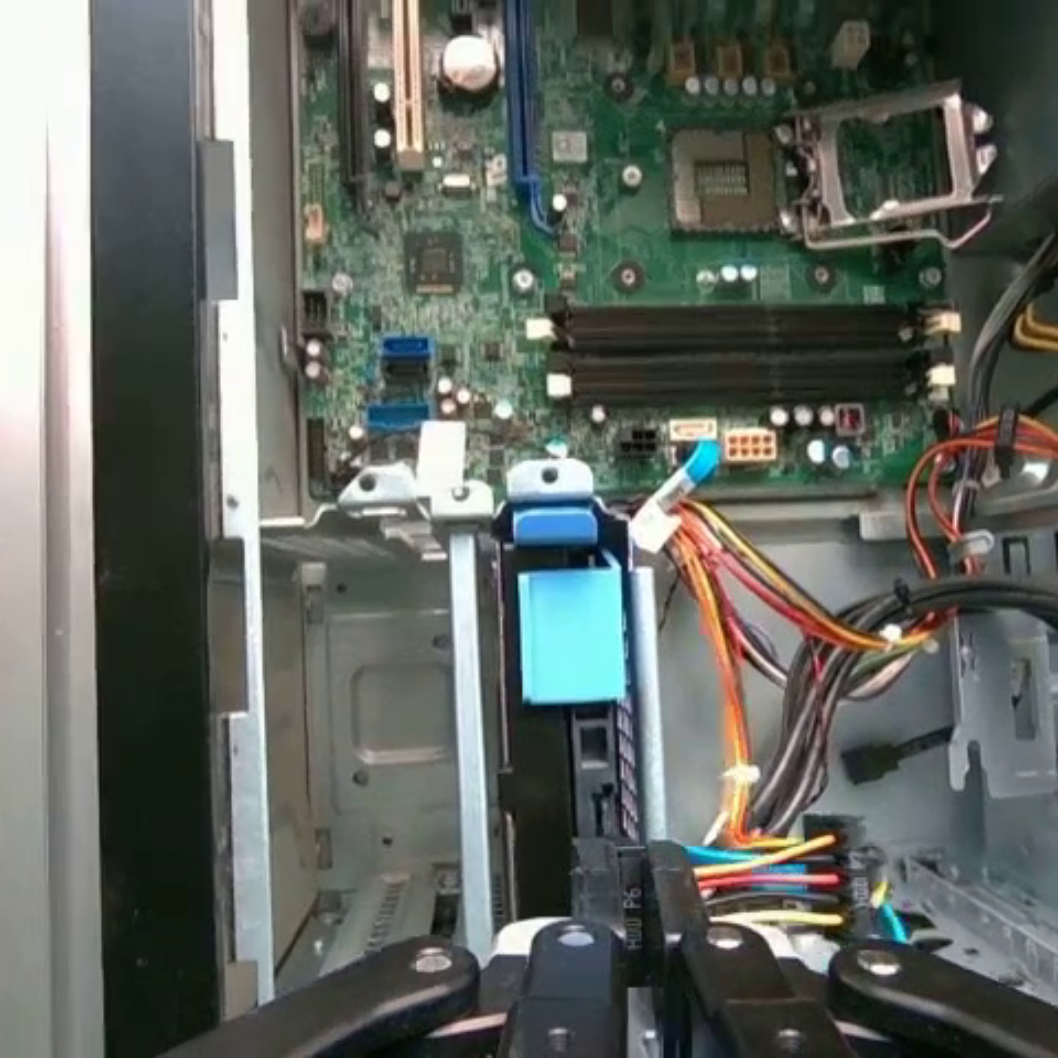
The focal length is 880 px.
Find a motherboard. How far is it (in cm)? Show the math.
Location: (558, 263)
Edge pixels: (300, 249), (940, 249)
Size in the image = 940 - 300 = 640 px
True size ≈ 24.4 cm
Distance = focal length × true size / size in the image = 880 × 24.4 / 640 = 33.5 cm
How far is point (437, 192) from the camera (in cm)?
32.4
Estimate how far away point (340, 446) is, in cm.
31.3
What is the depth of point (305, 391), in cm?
31.2
